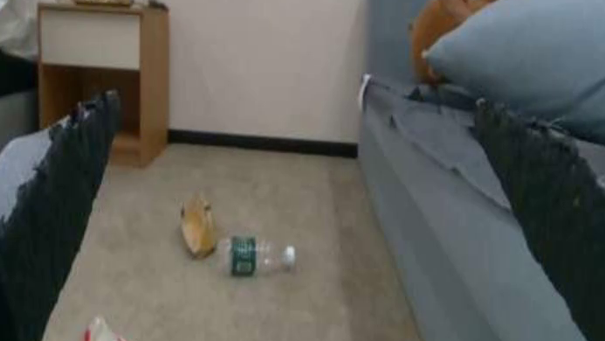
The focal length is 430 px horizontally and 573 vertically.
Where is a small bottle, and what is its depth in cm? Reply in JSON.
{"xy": [245, 254], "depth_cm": 96.4}
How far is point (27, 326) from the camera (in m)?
0.074
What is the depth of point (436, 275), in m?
0.678
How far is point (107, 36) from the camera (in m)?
1.508
